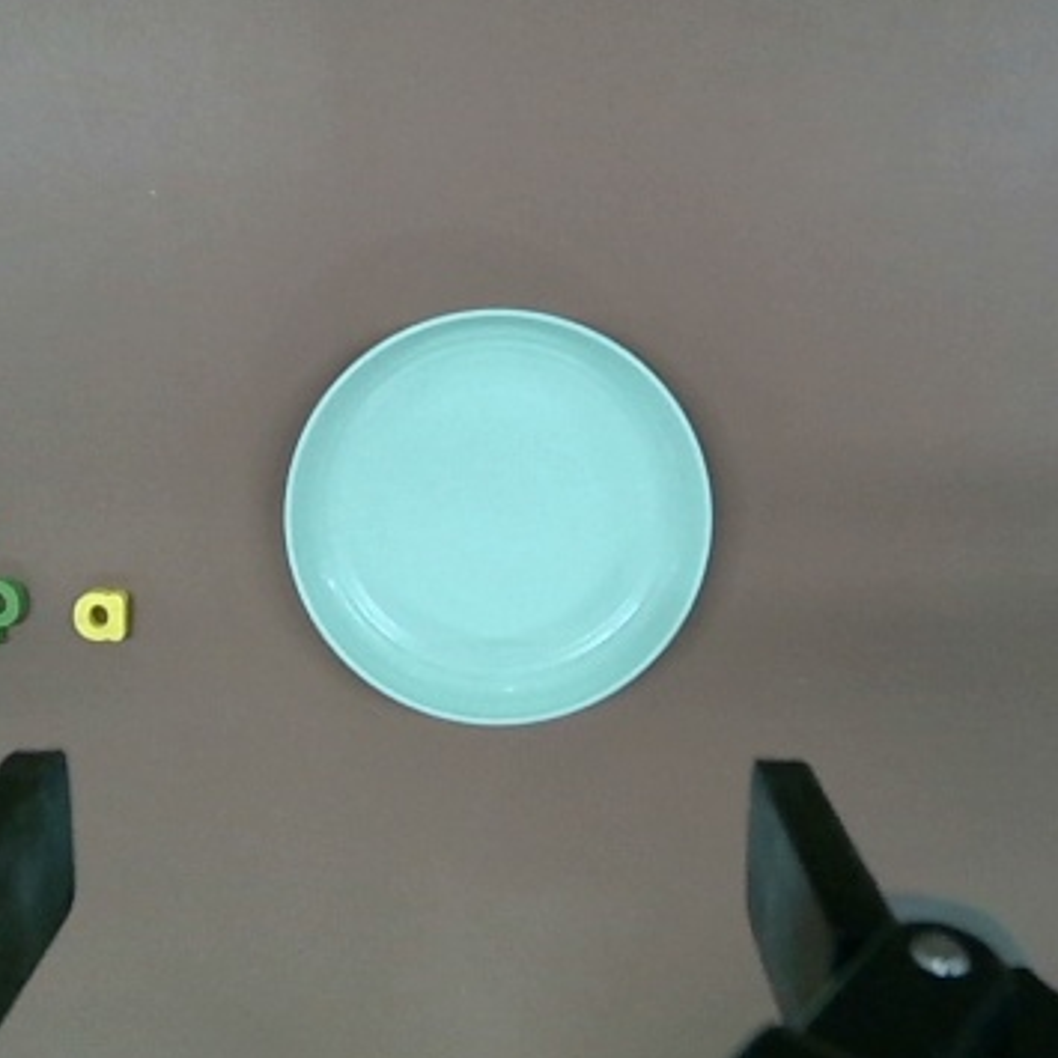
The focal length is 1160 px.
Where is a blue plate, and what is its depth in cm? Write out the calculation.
Location: (499, 508)
Endpoints: (287, 517), (710, 517)
Apparent size = 710 - 287 = 423 px
Actual size ≈ 19.8 cm
Depth = focal length · actual size / apparent size = 1160 · 19.8 / 423 = 54.3 cm
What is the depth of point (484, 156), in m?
0.54
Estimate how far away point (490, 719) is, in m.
0.55
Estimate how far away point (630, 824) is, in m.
0.58
